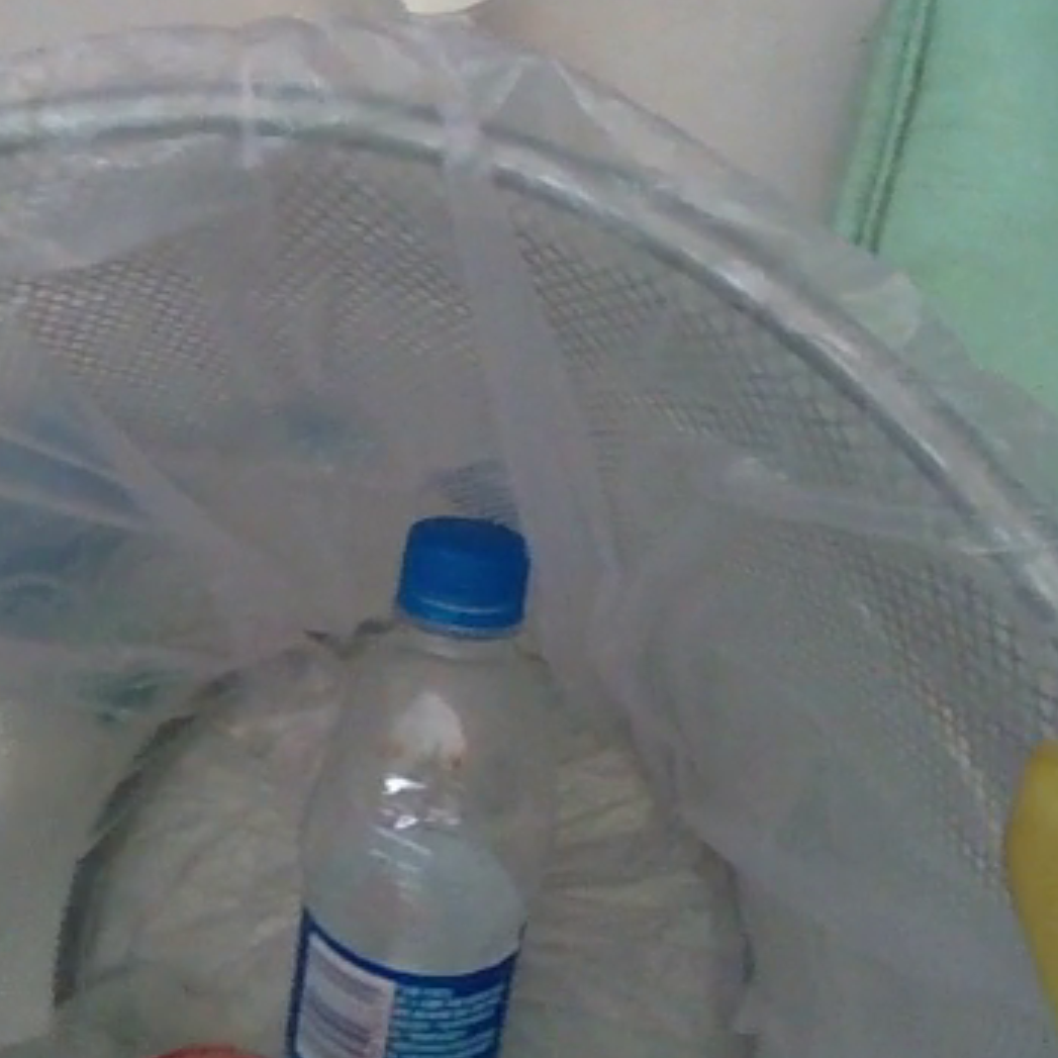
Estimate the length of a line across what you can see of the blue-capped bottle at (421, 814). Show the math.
Physical size ≈ 5.9 cm
Endpoints: (314, 789), (550, 844)
Apparent size = √((550 − 314)² + (844 − 789)²) = 242 px
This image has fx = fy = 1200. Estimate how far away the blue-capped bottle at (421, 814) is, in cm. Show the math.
Depth = focal length × physical size / apparent size = 1200 × 5.9 / 242 = 29.3 cm
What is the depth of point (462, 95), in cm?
15.5
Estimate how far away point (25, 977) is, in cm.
35.5
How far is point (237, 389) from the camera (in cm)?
22.6
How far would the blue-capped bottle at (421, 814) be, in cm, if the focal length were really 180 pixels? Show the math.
Depth = focal length × physical size / apparent size = 180 × 5.9 / 242 = 4.4 cm
